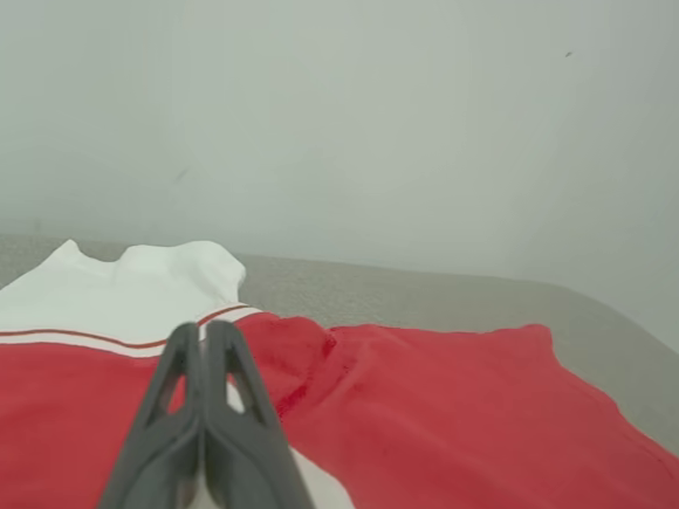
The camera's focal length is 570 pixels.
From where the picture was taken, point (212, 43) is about 48.2 centimeters away.
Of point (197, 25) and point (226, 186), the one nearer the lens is point (197, 25).
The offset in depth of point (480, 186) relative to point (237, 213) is 14.3 centimeters.
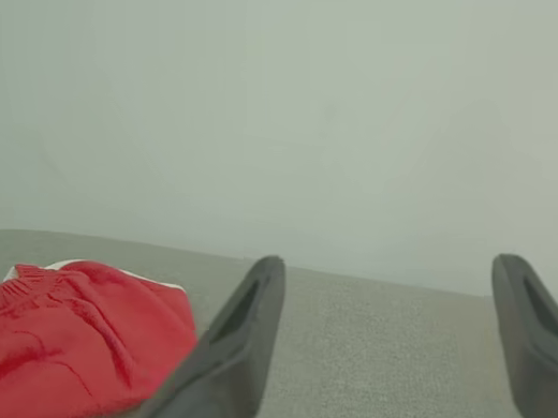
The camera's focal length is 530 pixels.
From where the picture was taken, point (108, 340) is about 31.6 centimeters away.
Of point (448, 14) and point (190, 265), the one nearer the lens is point (190, 265).
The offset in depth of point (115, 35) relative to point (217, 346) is 55.7 centimeters.
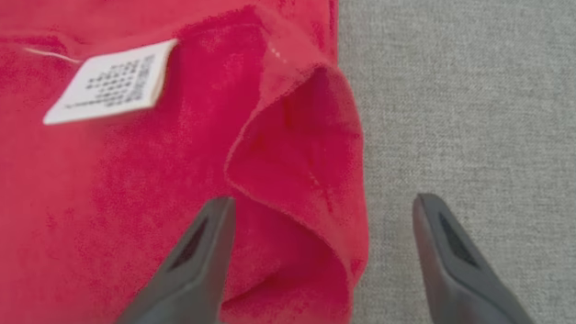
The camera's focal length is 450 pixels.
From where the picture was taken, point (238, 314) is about 12.5 centimeters away.
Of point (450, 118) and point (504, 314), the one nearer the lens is point (504, 314).
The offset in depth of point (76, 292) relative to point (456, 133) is -2.2 centimeters.
